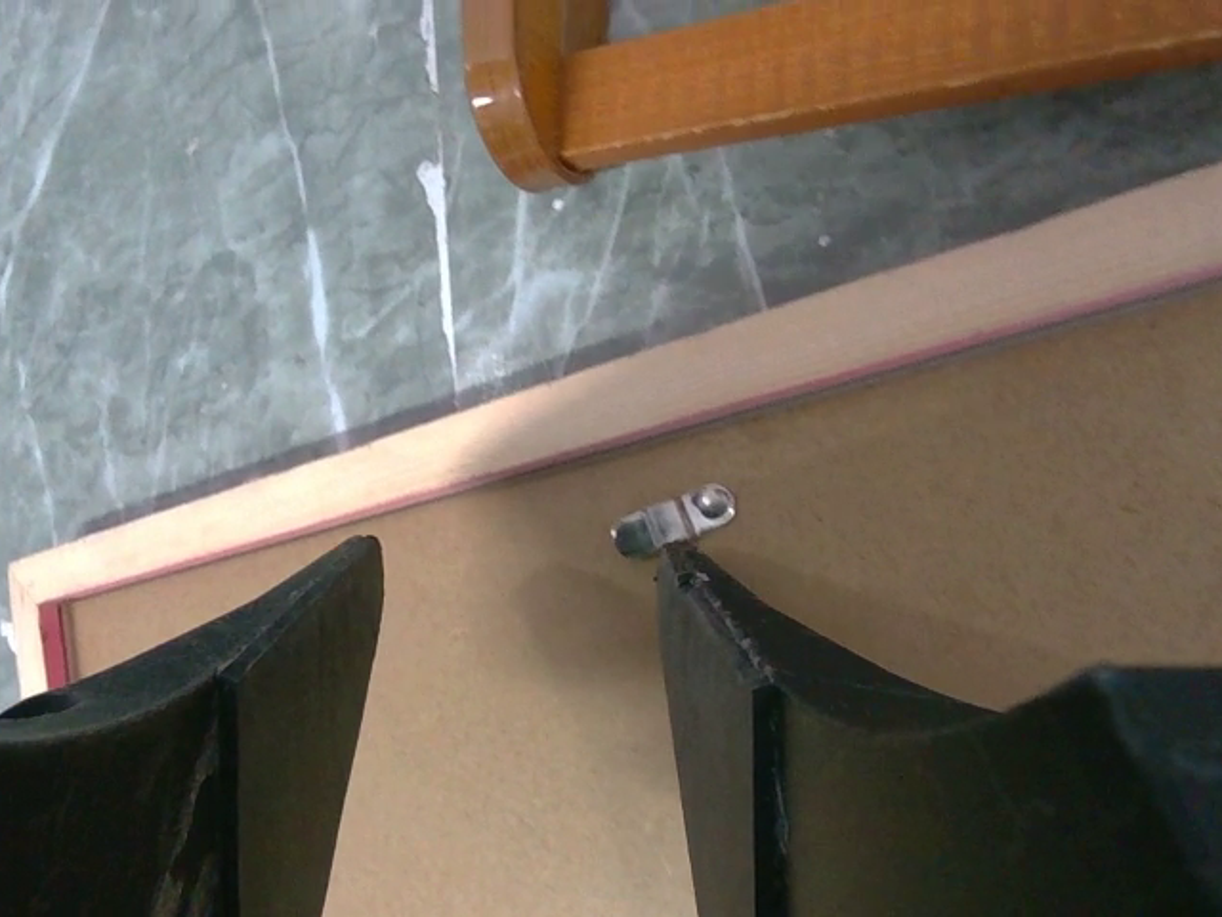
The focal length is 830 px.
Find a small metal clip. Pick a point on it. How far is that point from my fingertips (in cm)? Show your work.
Where the fingertips would meet: pixel (519, 559), depth ~ 14.9 cm
Small metal clip: pixel (669, 524), depth ~ 15.8 cm
Ahead = object depth - fingertip depth = 15.8 - 14.9 = 0.9 cm
Right of the fingertips ~ 2.8 cm
Down from the fingertips ~ -0.5 cm
Distance = sqrt(ahead**2 + right**2 + down**2) = sqrt(0.9**2 + 2.8**2 + (-0.5)**2) = 3.0 cm
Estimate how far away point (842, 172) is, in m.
0.155
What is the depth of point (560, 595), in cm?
16.8
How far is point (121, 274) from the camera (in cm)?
25.2
